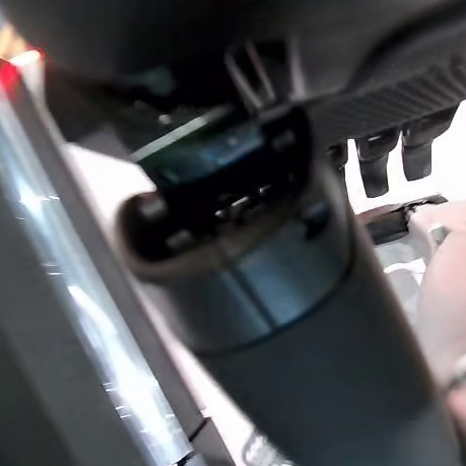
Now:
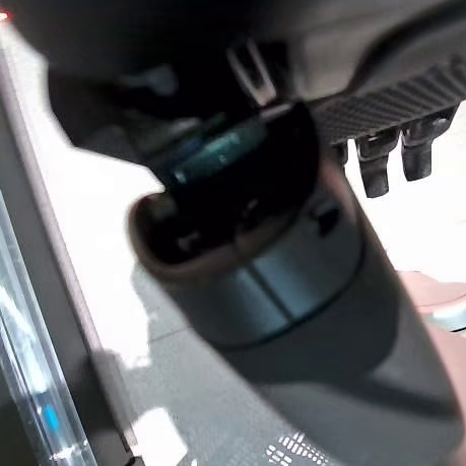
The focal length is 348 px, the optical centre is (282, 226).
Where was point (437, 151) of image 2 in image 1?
hidden
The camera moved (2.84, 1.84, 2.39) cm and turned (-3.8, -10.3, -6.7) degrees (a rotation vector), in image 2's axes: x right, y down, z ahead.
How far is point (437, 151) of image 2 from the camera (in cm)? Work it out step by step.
Match in image 1: hidden, so can't triangulate
Depth ≈ 56.8 cm
